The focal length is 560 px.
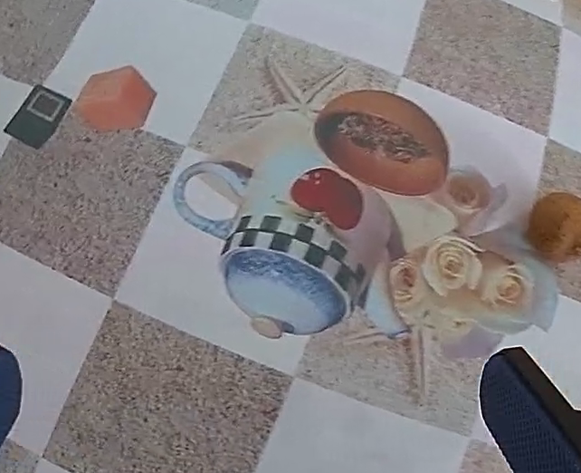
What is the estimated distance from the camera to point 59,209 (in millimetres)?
189

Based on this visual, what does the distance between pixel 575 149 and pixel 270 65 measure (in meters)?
0.133

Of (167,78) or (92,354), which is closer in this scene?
(92,354)

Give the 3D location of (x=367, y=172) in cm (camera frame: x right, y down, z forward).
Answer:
(2.9, -2.3, 20.3)

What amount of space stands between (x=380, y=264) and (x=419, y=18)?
0.110 meters

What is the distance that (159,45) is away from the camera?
0.210 meters

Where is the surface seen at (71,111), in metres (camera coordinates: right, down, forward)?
(-0.084, -0.047, 0.199)

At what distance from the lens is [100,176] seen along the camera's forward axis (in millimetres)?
193

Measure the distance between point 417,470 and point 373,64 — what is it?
0.154m

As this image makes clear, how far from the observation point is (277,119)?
20.6 centimetres

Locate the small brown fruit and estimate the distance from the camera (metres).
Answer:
(558, 227), 0.181 metres

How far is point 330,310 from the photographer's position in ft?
0.617

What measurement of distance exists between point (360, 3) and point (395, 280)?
0.389ft

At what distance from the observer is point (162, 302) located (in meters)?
0.184

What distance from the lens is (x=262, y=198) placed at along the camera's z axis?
7.74 inches

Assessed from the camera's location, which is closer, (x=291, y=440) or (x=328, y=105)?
(x=291, y=440)

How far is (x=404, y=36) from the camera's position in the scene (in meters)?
0.220
